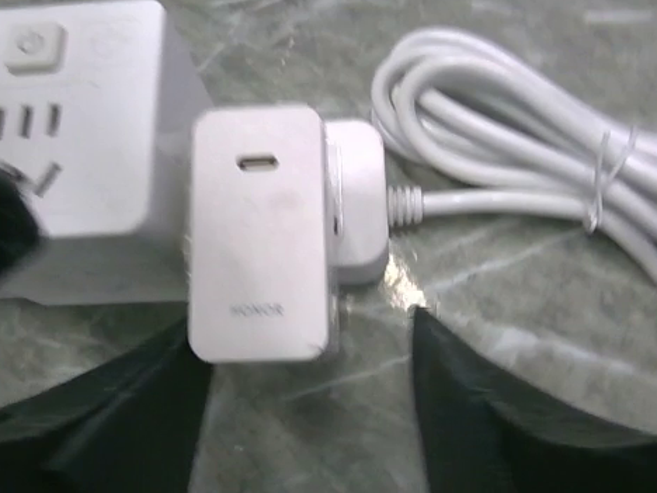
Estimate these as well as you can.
**Question:** Tell me how far into the scene the cube located at (44,129) sits, measured from the camera. [millimetres]
**Answer:** about 119 mm

**Question:** Which is farther from the spot the photo was taken from, point (654,11) or point (237,247)?
**Answer:** point (654,11)

**Question:** How far away does the plug located at (259,236) sit from the point where this was shot (millimetres)?
**Answer:** about 116 mm

**Question:** Please verify whether the lens is less than 230 mm from point (181,333). Write 1 for yes and 0 for no.
**Answer:** 1

**Question:** distance camera point (476,370)
[millimetres]
**Answer:** about 99 mm

**Question:** How much is the distance from the cube located at (44,129) to point (584,65) (millimetres)?
**Answer:** about 189 mm

